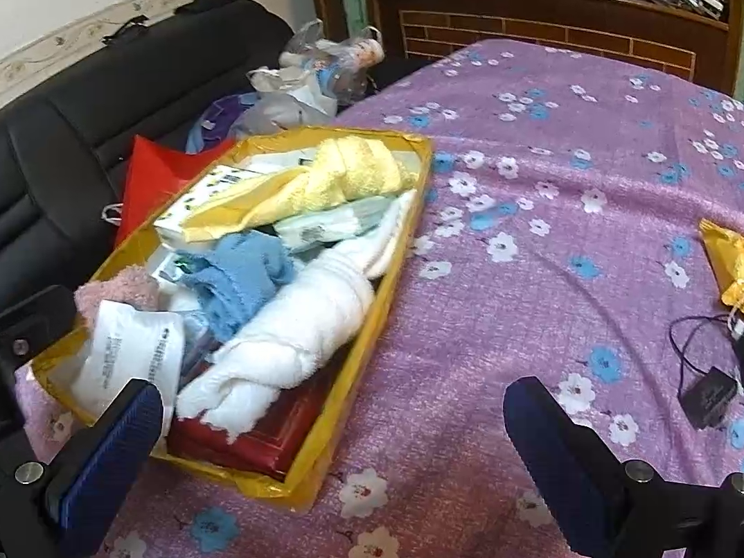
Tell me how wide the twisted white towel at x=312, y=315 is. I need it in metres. about 0.036 metres
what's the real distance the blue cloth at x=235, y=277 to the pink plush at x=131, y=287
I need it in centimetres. about 10.6 centimetres
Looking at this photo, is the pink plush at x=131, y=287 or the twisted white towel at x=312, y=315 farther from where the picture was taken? the pink plush
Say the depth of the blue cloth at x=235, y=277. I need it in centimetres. about 18.9 centimetres
